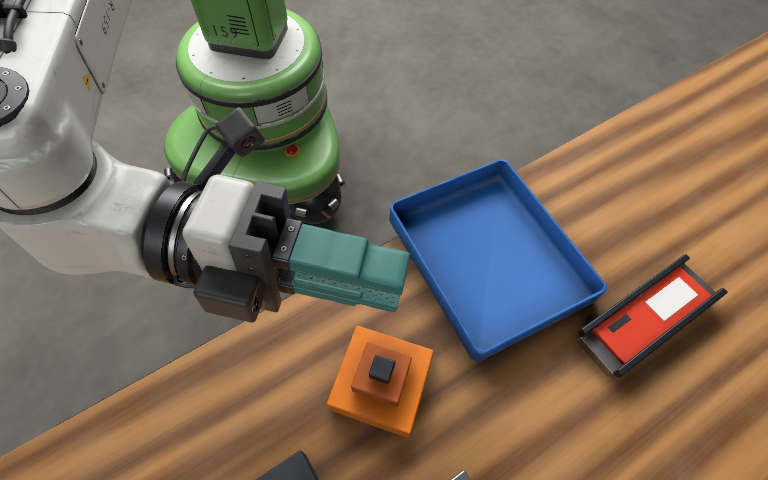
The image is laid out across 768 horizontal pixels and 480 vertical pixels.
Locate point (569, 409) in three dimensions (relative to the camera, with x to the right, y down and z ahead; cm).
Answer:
(20.1, 18.4, 50.1)

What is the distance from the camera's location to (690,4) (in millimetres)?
2220

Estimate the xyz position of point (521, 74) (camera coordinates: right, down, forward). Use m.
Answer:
(0.580, -0.698, 1.952)

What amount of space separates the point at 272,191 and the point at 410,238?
30.0 cm

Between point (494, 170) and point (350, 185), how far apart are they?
104.2 centimetres

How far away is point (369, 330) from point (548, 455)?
225 millimetres

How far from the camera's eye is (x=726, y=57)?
0.801 meters

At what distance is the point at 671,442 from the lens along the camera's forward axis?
0.486 m

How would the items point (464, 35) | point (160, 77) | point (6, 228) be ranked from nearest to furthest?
point (6, 228), point (160, 77), point (464, 35)

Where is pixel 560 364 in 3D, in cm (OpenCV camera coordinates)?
(20.1, 14.1, 52.6)

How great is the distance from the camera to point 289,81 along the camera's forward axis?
3.951ft

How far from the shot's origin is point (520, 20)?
7.017 feet

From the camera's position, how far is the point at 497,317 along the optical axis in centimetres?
54.9

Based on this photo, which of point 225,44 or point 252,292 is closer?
point 252,292

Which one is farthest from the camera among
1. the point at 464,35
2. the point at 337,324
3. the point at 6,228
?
the point at 464,35

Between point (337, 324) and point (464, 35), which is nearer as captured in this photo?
point (337, 324)

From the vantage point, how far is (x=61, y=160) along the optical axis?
25.8 centimetres

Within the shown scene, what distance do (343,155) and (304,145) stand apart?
333 mm

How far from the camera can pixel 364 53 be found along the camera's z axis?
200.6 cm

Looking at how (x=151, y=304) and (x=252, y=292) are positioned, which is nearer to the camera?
(x=252, y=292)

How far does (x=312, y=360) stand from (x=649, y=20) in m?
2.392

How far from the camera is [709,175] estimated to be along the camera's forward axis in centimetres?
66.8

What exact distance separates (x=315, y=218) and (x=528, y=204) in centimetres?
93.6
